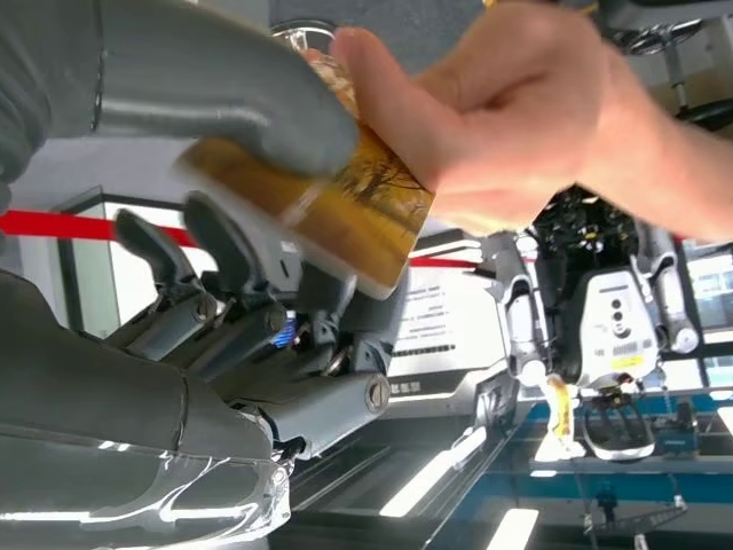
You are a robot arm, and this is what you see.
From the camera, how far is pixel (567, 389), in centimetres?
185.1
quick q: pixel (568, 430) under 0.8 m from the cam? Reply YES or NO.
NO
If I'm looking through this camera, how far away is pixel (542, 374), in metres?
1.789
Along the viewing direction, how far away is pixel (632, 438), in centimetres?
176.6
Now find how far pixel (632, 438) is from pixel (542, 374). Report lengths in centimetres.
38.2
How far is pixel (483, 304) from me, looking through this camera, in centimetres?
746.7
